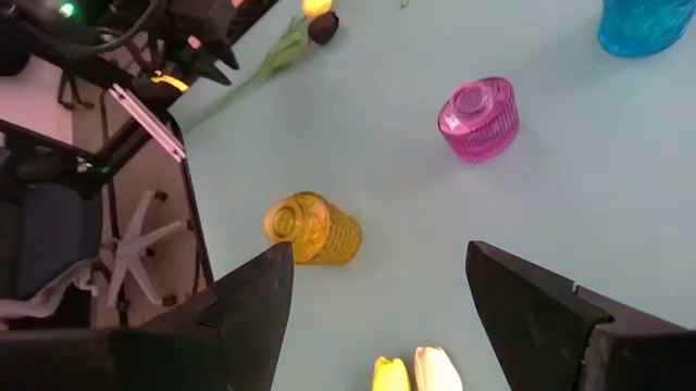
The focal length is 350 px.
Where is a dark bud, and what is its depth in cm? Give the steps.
Position in the image: (322, 28)
Endpoints: (310, 37), (338, 19)
Apparent span = √((338 - 310)² + (37 - 19)²) = 33 px
Real span ≈ 4.6 cm
Distance = focal length × real span / apparent span = 350 × 4.6 / 33 = 48.8 cm
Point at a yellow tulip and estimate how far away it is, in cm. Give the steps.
Position in the image: (385, 368)
Endpoints: (373, 373), (407, 373)
Apparent span = 407 - 373 = 34 px
Real span ≈ 3.0 cm
Distance = focal length × real span / apparent span = 350 × 3.0 / 34 = 30.9 cm
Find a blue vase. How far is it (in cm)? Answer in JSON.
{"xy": [644, 25], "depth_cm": 27.6}
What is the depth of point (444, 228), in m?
0.352
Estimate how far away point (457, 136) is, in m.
0.301
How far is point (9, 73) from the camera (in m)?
2.660
